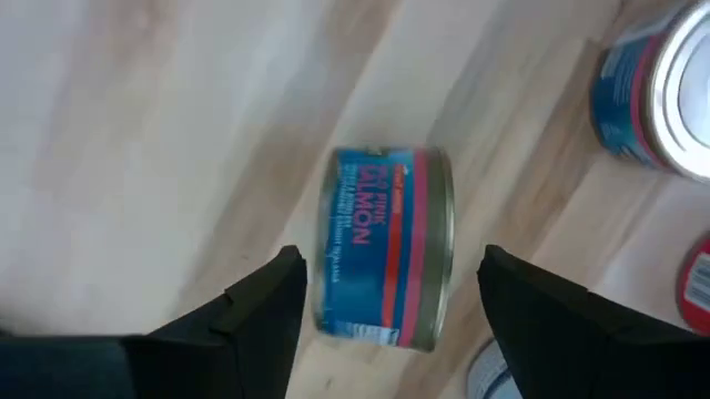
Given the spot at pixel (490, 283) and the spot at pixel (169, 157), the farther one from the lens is the spot at pixel (169, 157).
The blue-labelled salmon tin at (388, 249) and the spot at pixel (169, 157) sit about 5.2 in from each other.
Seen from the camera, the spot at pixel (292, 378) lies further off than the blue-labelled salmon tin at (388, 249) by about 3.8 in.
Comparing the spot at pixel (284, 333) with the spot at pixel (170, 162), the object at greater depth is the spot at pixel (170, 162).
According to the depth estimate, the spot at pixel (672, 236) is 7.9 in from the camera.
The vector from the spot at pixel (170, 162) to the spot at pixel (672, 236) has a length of 10.9 in.
